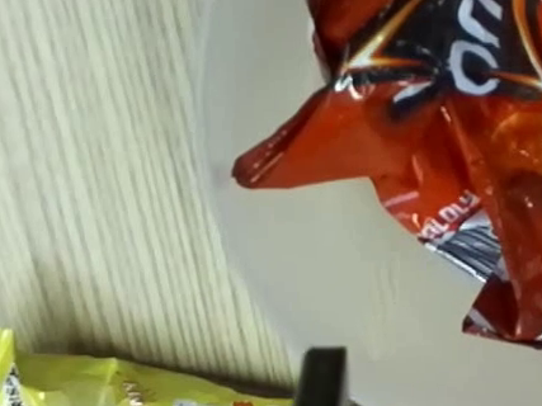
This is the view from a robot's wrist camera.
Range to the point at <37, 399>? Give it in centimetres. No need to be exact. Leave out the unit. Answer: 32
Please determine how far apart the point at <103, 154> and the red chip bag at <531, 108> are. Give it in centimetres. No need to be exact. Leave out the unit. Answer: 15
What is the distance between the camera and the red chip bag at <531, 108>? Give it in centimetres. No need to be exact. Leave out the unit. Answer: 24
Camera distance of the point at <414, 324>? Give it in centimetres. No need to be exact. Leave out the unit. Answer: 28
